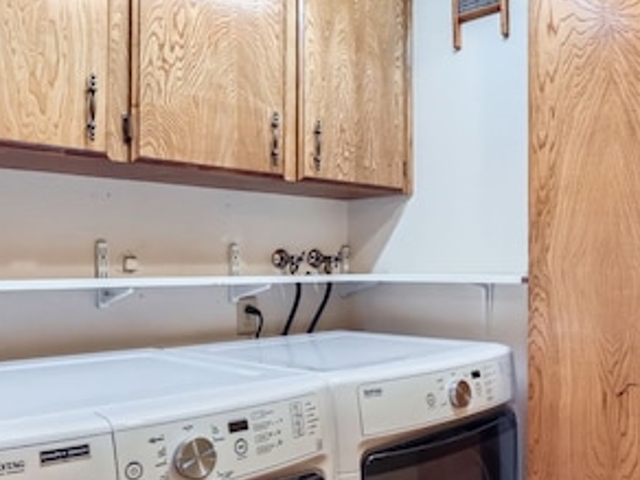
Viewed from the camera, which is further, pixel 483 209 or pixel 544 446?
pixel 483 209

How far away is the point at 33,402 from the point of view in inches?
46.4

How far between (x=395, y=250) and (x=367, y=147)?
379mm

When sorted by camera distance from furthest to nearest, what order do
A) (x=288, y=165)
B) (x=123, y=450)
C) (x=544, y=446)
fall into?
(x=288, y=165), (x=544, y=446), (x=123, y=450)

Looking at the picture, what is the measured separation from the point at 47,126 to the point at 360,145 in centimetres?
90

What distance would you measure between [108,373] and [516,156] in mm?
1238

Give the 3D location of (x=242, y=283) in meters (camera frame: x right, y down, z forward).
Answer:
(-0.21, 0.13, 2.02)

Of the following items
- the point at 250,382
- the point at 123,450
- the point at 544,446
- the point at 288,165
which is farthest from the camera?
the point at 288,165

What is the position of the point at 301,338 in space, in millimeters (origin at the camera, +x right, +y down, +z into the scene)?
(-49, 306, 2138)

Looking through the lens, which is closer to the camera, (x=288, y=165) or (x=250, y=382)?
(x=250, y=382)

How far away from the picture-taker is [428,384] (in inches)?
58.9

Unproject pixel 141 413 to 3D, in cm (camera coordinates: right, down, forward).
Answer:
(-27, 27, 109)

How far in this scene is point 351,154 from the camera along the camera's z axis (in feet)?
6.92

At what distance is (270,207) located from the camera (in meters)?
2.29

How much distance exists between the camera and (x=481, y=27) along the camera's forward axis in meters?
2.09

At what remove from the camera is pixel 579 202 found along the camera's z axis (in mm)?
1597

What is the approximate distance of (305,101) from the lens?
2002 millimetres

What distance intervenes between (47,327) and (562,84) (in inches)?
55.6

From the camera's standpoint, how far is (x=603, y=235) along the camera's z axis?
155 cm

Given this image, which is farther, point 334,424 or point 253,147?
point 253,147

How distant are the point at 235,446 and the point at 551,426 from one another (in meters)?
0.86

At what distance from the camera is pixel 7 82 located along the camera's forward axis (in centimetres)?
151

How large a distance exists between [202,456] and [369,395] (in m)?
0.40
